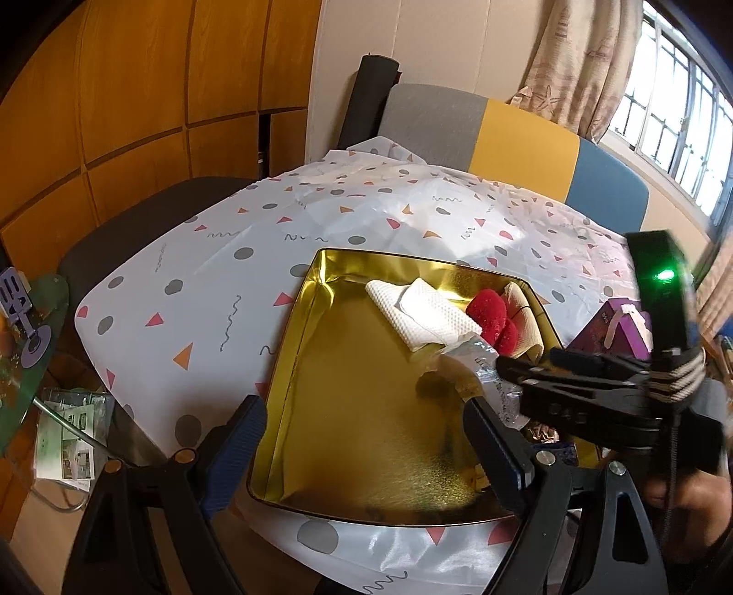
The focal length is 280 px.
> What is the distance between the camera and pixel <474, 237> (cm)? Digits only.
49.4
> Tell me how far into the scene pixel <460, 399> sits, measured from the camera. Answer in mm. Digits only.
252
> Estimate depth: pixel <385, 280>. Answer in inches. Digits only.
13.9
